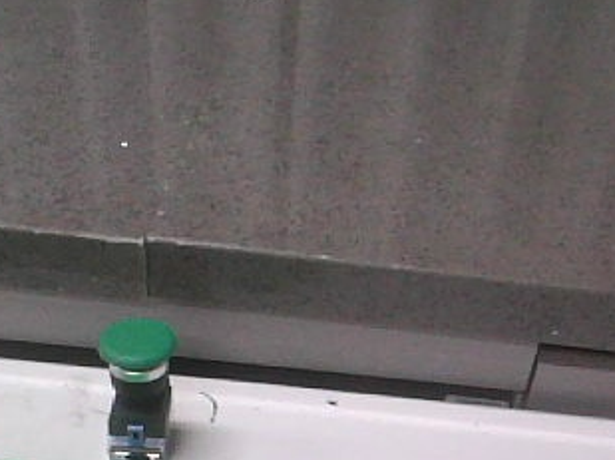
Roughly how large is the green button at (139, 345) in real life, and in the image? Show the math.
Actual size ≈ 3.6 cm
Opposite edges: (100, 345), (176, 345)
Size in the image = 176 - 100 = 76 px
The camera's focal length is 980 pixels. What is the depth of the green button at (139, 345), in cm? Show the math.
Depth = focal length × actual size / size in the image = 980 × 3.6 / 76 = 46.4 cm
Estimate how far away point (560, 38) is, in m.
0.867
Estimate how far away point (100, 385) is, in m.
0.569
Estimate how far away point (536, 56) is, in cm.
82.2
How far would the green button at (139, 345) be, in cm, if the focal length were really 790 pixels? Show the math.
Depth = focal length × actual size / size in the image = 790 × 3.6 / 76 = 37.4 cm
